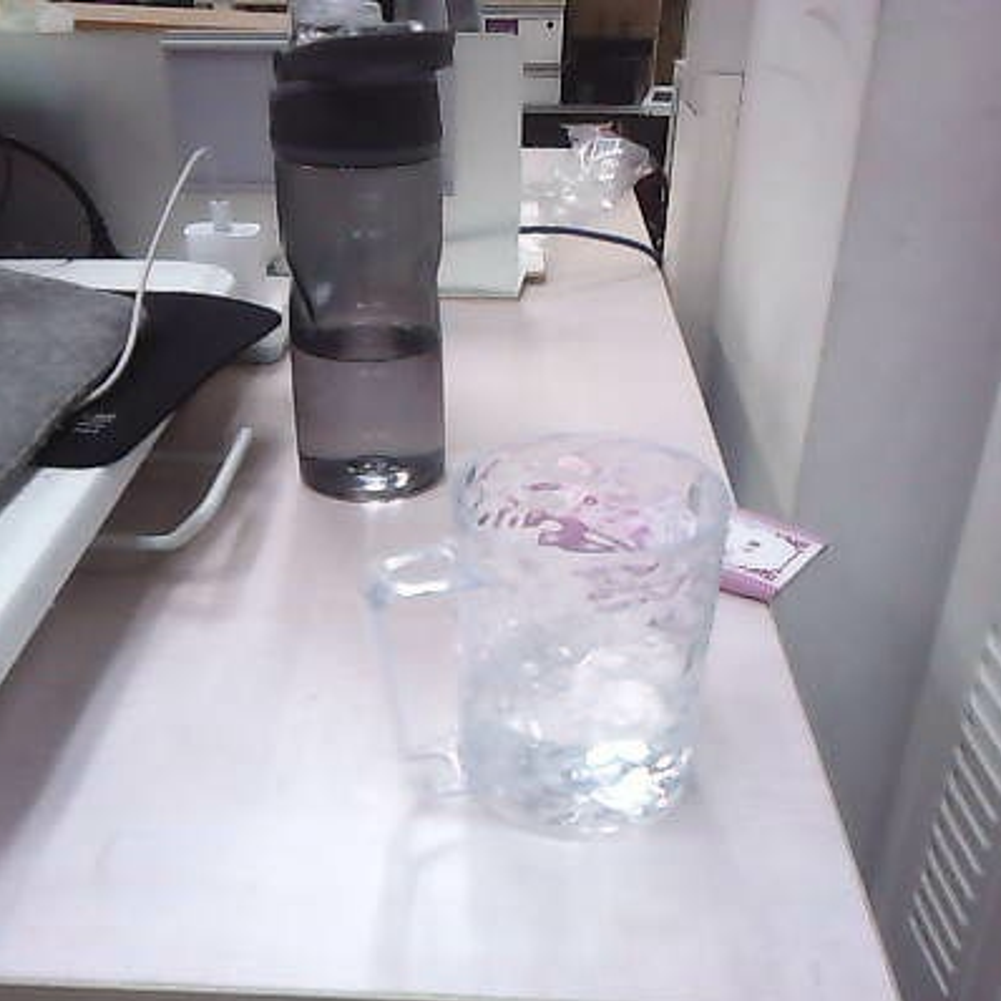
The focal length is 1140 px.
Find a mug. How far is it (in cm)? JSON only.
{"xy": [589, 630], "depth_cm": 29.8}
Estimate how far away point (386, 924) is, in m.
0.312
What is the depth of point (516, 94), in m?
0.737
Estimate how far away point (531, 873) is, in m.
0.328
